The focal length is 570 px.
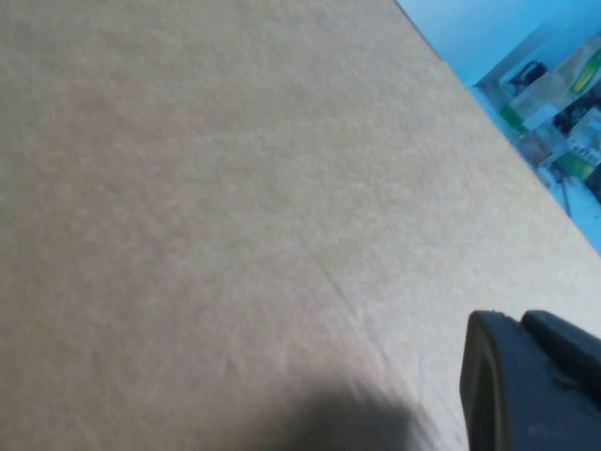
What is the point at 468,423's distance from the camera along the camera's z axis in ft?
0.371

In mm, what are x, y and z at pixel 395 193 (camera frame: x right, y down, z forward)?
(30, -12, 185)

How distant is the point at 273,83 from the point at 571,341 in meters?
0.114

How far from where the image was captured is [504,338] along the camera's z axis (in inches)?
3.97

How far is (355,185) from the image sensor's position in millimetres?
175

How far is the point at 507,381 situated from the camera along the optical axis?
3.43 inches

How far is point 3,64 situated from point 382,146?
0.118 m

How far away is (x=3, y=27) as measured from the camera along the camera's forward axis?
0.417 ft

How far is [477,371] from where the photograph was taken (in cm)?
10.9

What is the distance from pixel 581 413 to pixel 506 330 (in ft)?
0.088

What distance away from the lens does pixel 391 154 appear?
19.5 cm

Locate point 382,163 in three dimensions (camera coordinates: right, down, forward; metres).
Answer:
(0.027, -0.022, 0.191)

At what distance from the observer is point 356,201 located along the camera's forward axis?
0.171m

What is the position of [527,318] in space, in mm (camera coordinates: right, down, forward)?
(43, 17, 111)

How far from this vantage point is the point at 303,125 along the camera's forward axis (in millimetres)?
176

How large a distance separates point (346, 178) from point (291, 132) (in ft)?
0.071

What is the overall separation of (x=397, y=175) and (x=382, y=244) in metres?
0.037
